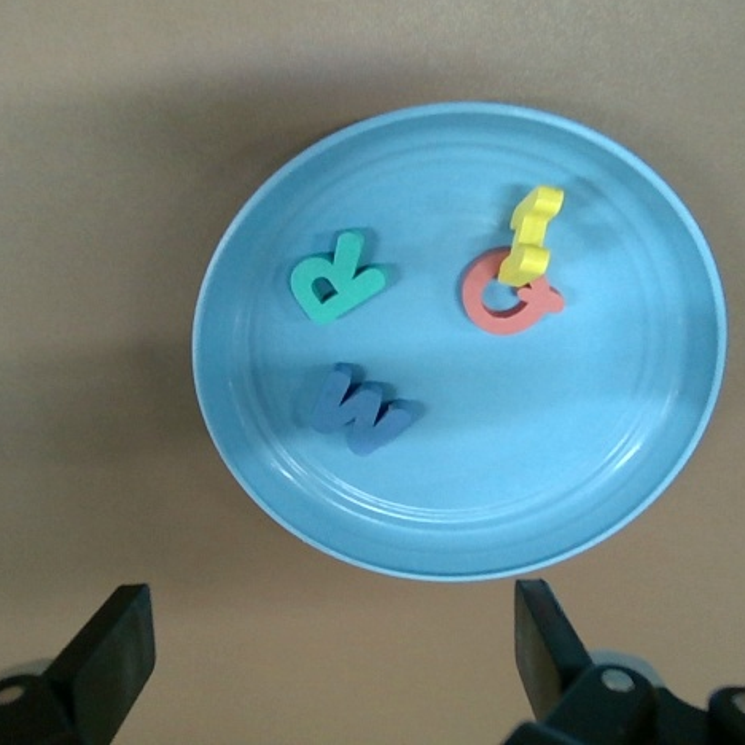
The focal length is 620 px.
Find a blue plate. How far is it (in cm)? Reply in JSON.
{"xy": [551, 430], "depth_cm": 25.9}
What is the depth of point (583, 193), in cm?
21.5
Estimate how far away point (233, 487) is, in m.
0.289
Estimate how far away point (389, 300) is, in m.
0.240
